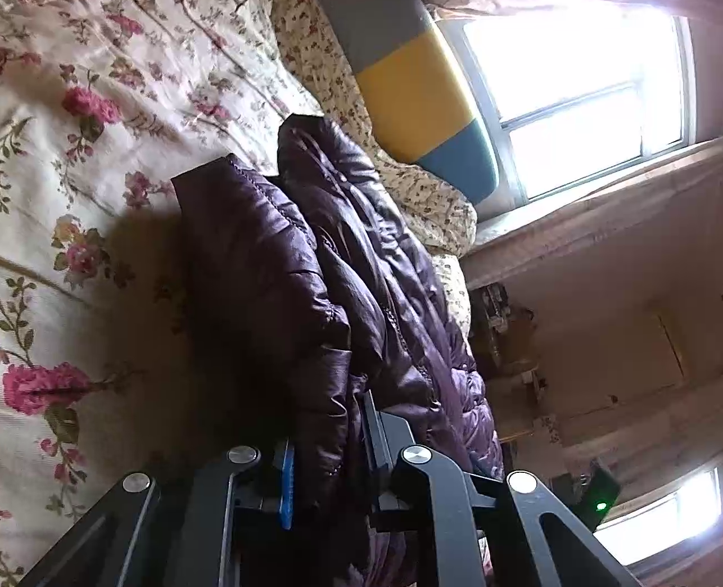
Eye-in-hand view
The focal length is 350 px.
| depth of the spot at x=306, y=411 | 98 mm |
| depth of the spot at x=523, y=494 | 63 mm |
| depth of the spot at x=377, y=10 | 741 mm |
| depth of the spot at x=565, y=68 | 1158 mm |
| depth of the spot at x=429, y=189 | 1201 mm |
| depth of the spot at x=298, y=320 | 103 mm |
